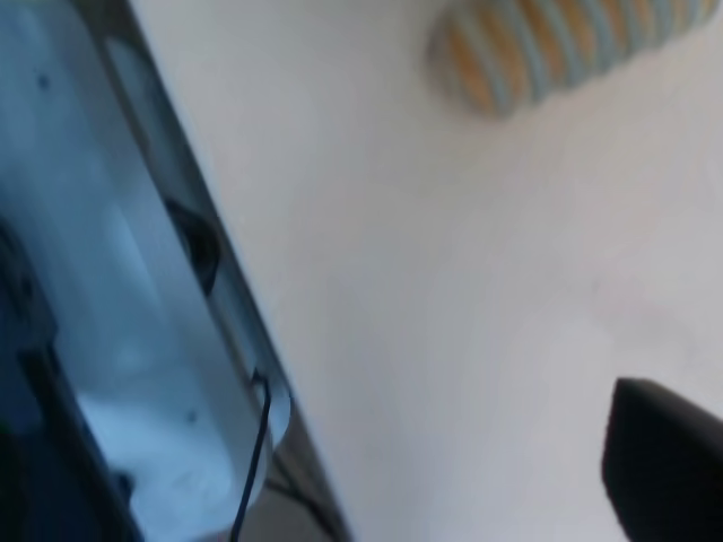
Taking depth into account, the surface at (144, 507) and the surface at (159, 484) are 2.2 cm apart.
The surface at (144, 507) is at a depth of 55.8 cm.
The surface at (589, 402) appears at a camera distance of 37.2 cm.
The surface at (44, 382) is at a depth of 40.6 cm.
Along the camera's viewing axis, the surface at (159, 484) is 55.7 cm out.
Going straight from the surface at (428, 186) to the surface at (44, 382) covers 24.8 cm.
